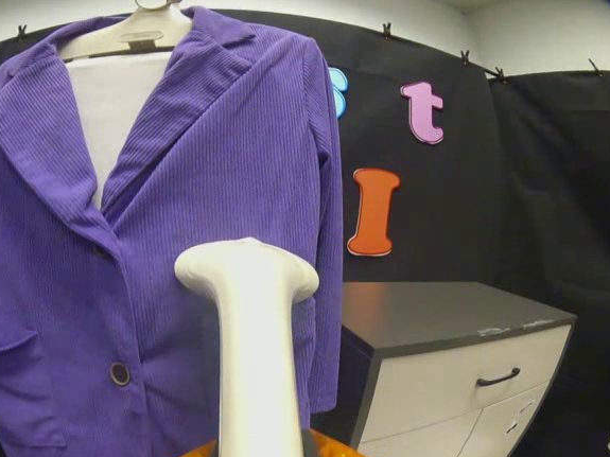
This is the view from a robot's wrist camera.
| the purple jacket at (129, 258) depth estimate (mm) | 263 |
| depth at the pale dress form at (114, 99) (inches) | 11.3 |
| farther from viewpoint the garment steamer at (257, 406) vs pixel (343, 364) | pixel (343, 364) |
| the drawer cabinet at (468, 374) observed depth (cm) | 42.6 |
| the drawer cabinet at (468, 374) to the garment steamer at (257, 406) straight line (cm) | 44.1 |
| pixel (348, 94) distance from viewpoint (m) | 1.092 |
